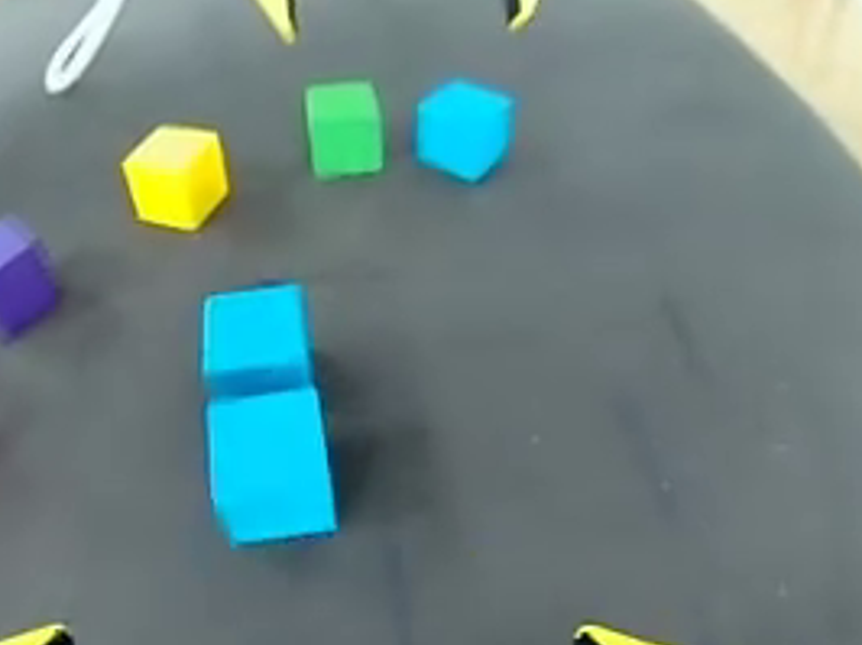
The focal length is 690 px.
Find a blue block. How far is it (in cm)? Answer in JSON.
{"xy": [267, 445], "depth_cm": 17.6}
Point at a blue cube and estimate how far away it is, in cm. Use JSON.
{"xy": [468, 121], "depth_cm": 26.6}
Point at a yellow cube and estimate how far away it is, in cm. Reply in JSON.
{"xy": [179, 163], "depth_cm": 25.5}
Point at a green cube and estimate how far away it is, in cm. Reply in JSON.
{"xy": [345, 128], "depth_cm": 27.4}
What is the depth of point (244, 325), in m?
0.201
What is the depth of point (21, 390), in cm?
22.9
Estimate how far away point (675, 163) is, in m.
0.290
